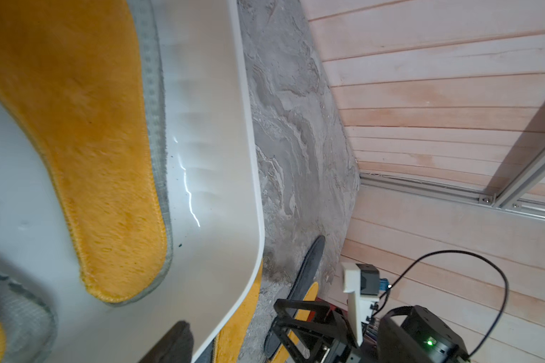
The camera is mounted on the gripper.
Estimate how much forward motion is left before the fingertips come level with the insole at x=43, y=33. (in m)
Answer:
0.066 m
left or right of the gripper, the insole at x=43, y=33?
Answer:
Left
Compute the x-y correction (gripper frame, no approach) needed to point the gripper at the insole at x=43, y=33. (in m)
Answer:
0.111 m left and 0.100 m up
